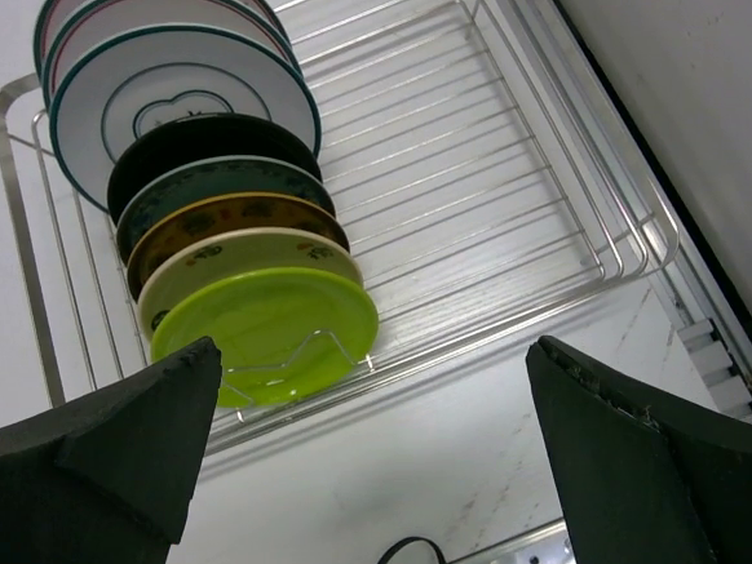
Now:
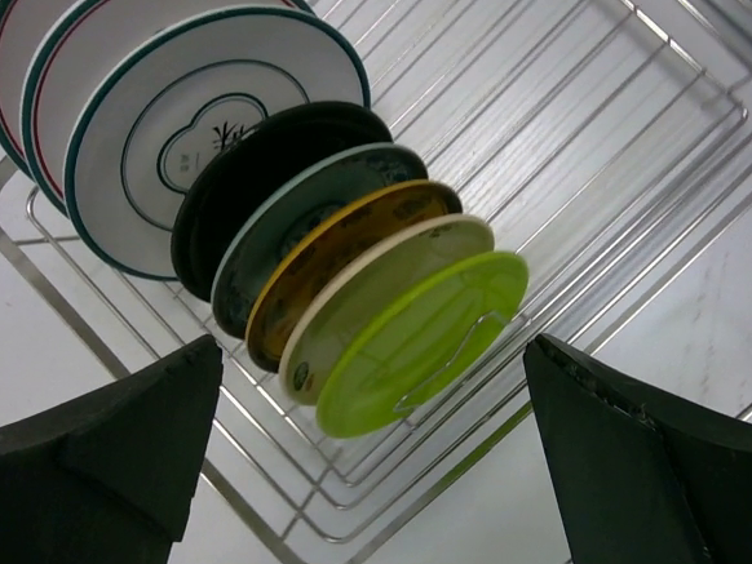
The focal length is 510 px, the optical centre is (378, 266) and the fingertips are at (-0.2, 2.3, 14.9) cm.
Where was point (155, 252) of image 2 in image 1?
[101, 179]
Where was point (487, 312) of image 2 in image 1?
[326, 330]
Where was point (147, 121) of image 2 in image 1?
[139, 82]
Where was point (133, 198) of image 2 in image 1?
[106, 132]
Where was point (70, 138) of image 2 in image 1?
[74, 63]
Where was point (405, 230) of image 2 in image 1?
[288, 228]
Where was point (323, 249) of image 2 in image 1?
[222, 224]
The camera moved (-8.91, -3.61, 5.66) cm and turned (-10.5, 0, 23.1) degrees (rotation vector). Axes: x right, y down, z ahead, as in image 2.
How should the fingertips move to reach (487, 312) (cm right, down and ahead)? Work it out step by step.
Match in image 1: (326, 330)
Lens distortion: small
Corrected for the turn = (326, 330) rotated by (10.5, 0, -23.1) degrees = (337, 254)
Shift in x = 337 - 487 = -150 px
Pixels from centre = 337 - 378 = -41 px
Depth = (focal length * move right - pixels from centre * move ahead) / shift = (510 * (-8.91) - (-41) * 5.66) / (-150) = (-4544.1 - (-232.06)) / (-150) = -4312.04 / (-150) = 28.7 cm
Right of the camera = (x - centre x) * depth / focal length = (487 - 378) * 28.7 / 510 = 6.1 cm
Down from the camera = (y - centre y) * depth / focal length = (312 - 266) * 28.7 / 510 = 2.6 cm
From the fingertips = (right, down, depth) - fingertips = (6.1, 2.6, 28.7) - (-0.2, 2.3, 14.9) = (6.3, 0.3, 13.8) cm
Is that point where the fingertips would close? no
